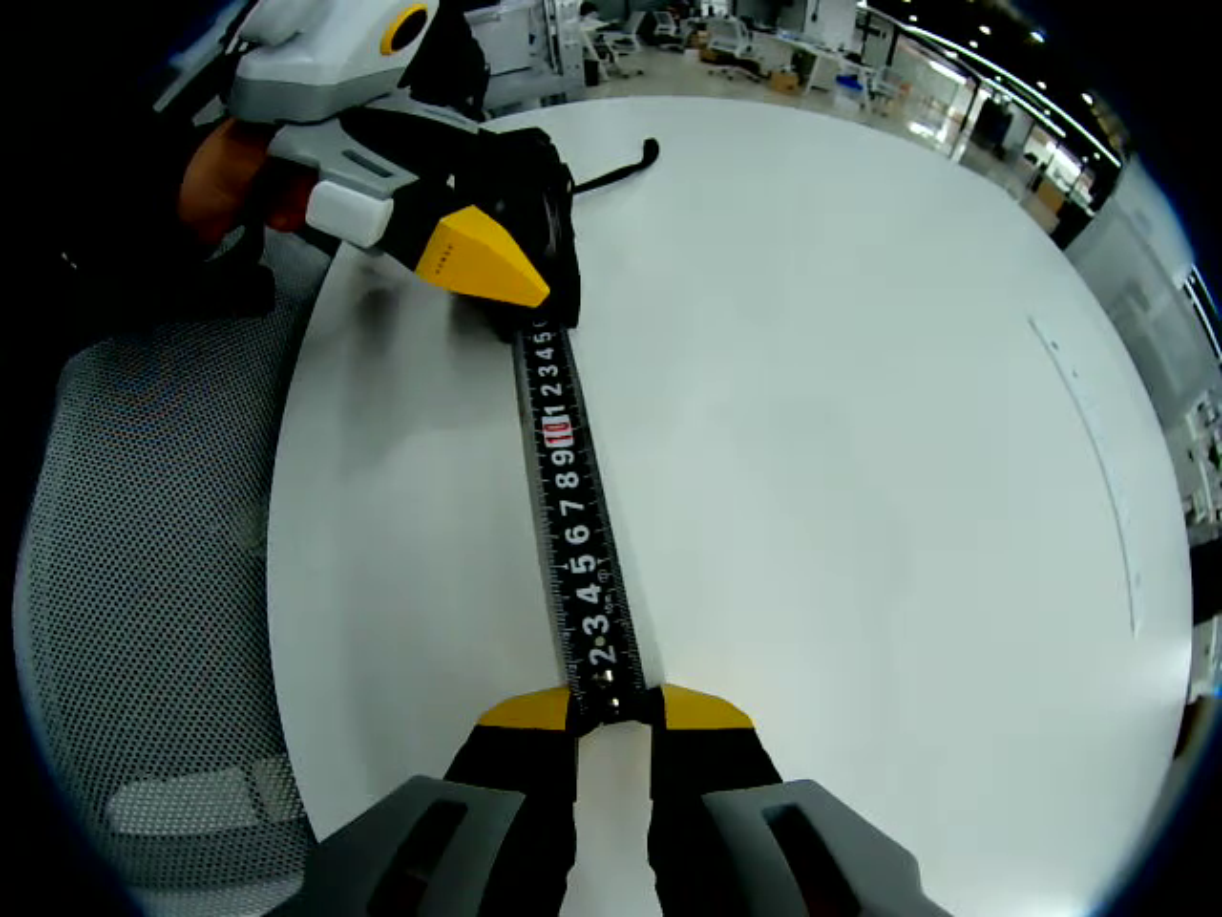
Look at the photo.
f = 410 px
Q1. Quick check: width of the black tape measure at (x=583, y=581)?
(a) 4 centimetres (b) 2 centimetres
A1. (b) 2 centimetres

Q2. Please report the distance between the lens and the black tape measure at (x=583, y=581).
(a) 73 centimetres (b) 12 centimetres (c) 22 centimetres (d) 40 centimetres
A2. (b) 12 centimetres

